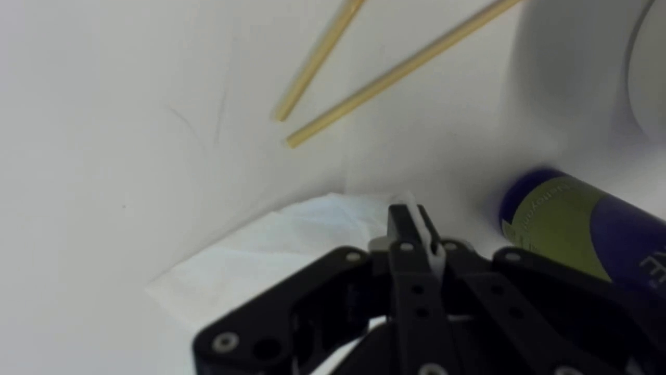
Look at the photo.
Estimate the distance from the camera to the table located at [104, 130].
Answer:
Roughly 17.3 cm.
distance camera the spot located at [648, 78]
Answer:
Roughly 18.6 cm.
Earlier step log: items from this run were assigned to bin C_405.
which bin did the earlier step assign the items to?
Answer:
Bin C_405
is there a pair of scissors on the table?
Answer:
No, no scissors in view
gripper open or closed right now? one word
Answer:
Closed
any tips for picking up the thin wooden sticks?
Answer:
Grip one near its middle with light force so it doesn't snap or roll.
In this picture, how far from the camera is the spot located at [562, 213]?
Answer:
Roughly 19.1 cm.
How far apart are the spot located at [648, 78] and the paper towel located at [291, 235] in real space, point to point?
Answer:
Roughly 19.4 cm.
